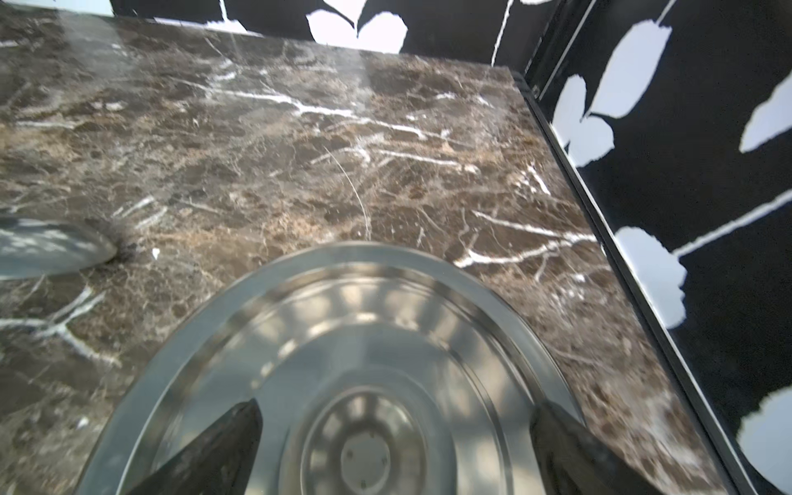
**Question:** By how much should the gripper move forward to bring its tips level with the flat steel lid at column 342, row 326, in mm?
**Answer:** 74 mm in the pointing direction.

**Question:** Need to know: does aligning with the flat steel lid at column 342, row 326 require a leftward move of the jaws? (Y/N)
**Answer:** Y

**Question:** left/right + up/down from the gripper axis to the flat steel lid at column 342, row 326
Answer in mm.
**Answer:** Move 32 mm left and 28 mm down.

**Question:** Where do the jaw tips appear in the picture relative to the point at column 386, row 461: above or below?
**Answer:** The jaw tips appear above the point at column 386, row 461 in the picture.

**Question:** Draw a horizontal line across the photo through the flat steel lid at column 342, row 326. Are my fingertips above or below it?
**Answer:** In the photo, the fingertips are below the flat steel lid at column 342, row 326.

